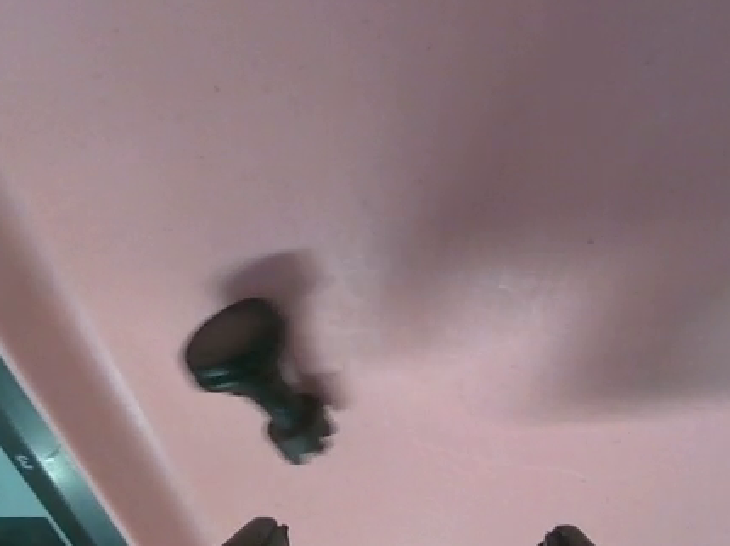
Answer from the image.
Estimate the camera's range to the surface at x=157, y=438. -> 13.8 cm.
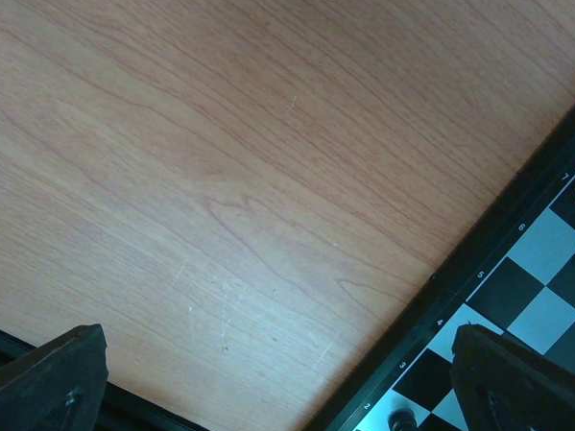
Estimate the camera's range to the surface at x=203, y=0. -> 16.4 cm.
